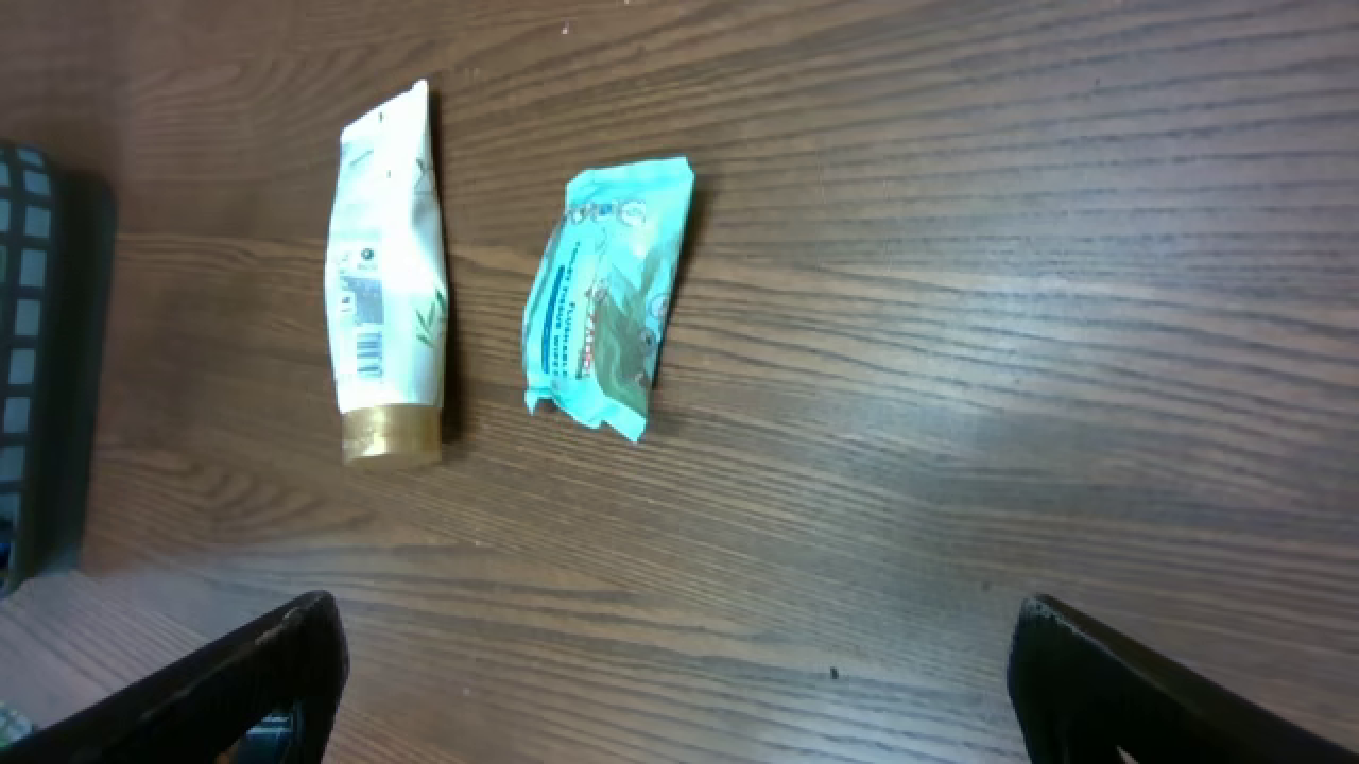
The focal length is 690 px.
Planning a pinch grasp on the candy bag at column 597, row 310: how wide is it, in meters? Around 0.060 meters, I'd say.
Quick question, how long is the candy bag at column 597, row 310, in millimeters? 119 millimeters end to end.
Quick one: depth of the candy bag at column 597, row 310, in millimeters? That's 295 millimeters.
